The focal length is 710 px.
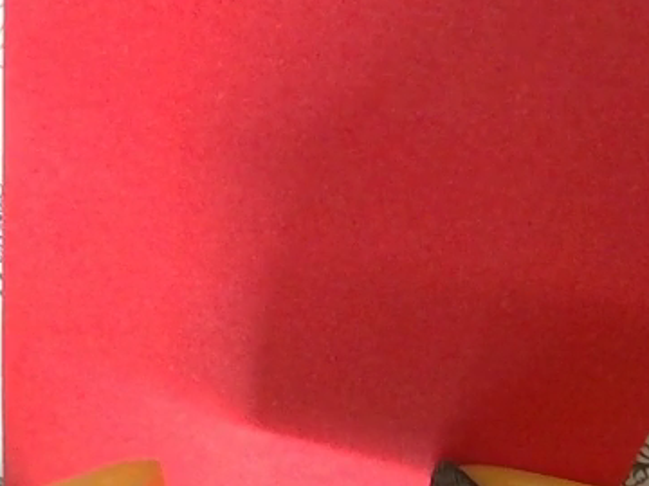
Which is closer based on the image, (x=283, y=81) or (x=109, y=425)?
(x=283, y=81)

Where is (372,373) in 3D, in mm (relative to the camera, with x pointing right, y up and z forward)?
(6, -17, 90)

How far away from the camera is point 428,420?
0.089 meters

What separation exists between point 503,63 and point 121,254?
6.0 cm

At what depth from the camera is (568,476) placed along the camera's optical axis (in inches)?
3.30

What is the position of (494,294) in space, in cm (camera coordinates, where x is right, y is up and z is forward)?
(1.9, -0.6, 8.0)

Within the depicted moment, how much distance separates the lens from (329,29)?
7.7 cm

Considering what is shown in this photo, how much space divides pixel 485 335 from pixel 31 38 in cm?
7.2

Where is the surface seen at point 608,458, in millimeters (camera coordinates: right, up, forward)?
(32, -24, 81)

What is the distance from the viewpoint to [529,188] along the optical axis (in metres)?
0.074

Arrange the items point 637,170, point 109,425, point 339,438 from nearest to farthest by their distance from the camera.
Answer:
point 637,170 < point 339,438 < point 109,425

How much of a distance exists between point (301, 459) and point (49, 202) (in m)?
0.053

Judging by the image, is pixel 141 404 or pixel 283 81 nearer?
pixel 283 81

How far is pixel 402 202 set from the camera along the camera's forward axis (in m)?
0.080

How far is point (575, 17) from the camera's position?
2.59 inches

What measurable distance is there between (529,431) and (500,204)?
2.8 cm

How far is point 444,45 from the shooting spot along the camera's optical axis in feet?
0.236

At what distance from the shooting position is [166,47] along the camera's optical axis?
0.283 ft

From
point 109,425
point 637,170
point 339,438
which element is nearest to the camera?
point 637,170

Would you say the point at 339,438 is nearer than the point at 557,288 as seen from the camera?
No

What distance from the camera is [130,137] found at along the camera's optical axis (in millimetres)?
94

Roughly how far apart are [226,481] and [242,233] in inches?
1.68

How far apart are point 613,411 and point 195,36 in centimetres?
6.5
